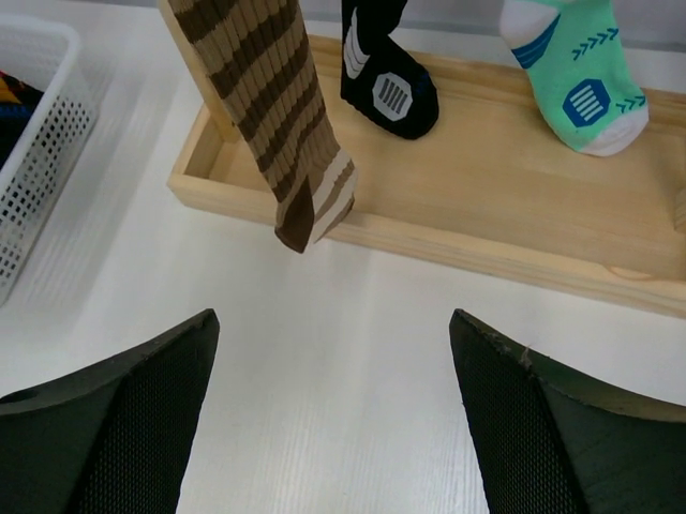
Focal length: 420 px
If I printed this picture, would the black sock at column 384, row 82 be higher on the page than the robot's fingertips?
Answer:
yes
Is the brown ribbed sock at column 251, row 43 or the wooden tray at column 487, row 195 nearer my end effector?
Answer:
the brown ribbed sock
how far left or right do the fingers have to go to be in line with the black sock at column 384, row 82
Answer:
right by 5.0 centimeters
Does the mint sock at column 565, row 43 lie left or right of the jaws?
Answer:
right
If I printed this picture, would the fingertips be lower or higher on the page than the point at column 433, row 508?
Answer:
higher
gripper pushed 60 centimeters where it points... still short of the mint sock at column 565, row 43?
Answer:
no
